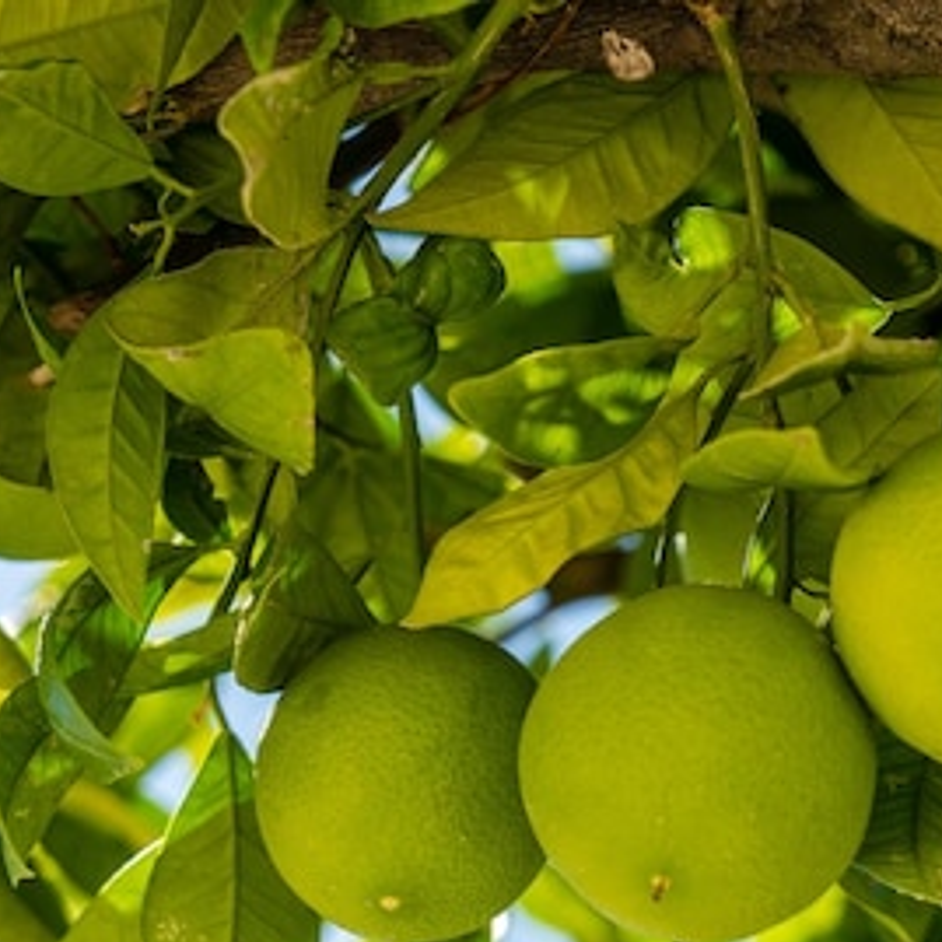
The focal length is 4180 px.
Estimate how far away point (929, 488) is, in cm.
82.6
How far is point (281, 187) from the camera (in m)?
0.833
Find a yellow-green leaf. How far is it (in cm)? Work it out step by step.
Pixel: (555, 520)
Edges: (407, 614), (698, 421)
Span in pixels = √((698 − 407)² + (614 − 421)²) = 349 px
Actual span ≈ 7.1 cm
Distance = focal length × actual span ÷ span in pixels = 4180 × 7.1 ÷ 349 = 85.0 cm
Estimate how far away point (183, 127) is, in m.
0.930
